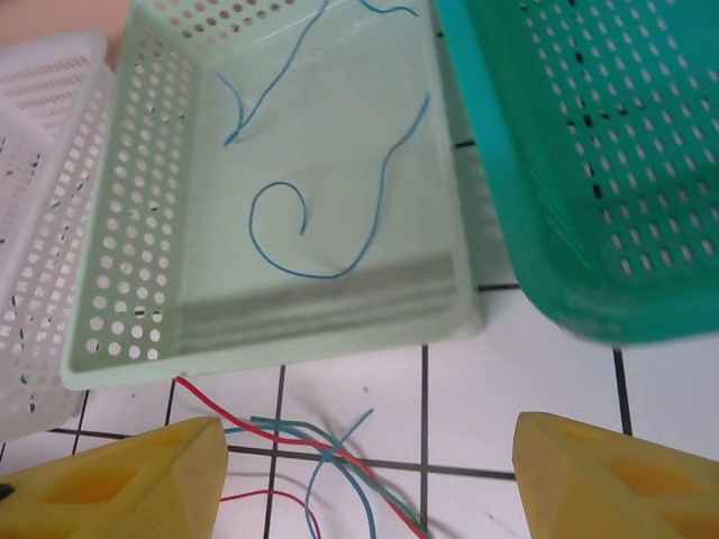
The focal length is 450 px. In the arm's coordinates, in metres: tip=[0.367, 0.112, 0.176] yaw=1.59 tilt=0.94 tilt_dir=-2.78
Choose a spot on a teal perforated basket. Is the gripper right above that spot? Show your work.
Teal perforated basket: pixel (584, 168)
Where the gripper would land: (500, 450)
Gap right in the picture: about 0.069 m
Gap up in the picture: about 0.148 m
Picture right, in the arm's axes = (cos(yaw), sin(yaw)) = (cos(1.59), sin(1.59)) = (-0.019, 1.000)
Picture up, in the arm's axes = (-sin(yaw), cos(yaw)) = (-1.000, -0.019)
Move = gap right * picture right + gap up * picture up = 0.069 * (-0.019, 1.000) + 0.148 * (-1.000, -0.019) = (-0.149, 0.066) m
Goal = tip + move = (0.367, 0.112) + (-0.149, 0.066) = (0.218, 0.178) m
Distance to move = sqrt((-0.149)^2 + 0.066^2) = 0.163 m
Lined up (within 0.02 m)? 0.163 >= 0.02, so no
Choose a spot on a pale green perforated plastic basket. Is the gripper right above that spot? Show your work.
Pale green perforated plastic basket: pixel (124, 225)
Where the gripper would land: (500, 450)
Gap right in the picture: about -0.237 m
Gap up in the picture: about 0.159 m
Picture right, in the arm's axes = (cos(yaw), sin(yaw)) = (cos(1.59), sin(1.59)) = (-0.019, 1.000)
Picture up, in the arm's axes = (-sin(yaw), cos(yaw)) = (-1.000, -0.019)
Move = gap right * picture right + gap up * picture up = -0.237 * (-0.019, 1.000) + 0.159 * (-1.000, -0.019) = (-0.154, -0.240) m
Goal = tip + move = (0.367, 0.112) + (-0.154, -0.240) = (0.213, -0.128) m
Distance to move = sqrt((-0.154)^2 + (-0.240)^2) = 0.285 m
Lined up (within 0.02 m)? 0.285 >= 0.02, so no
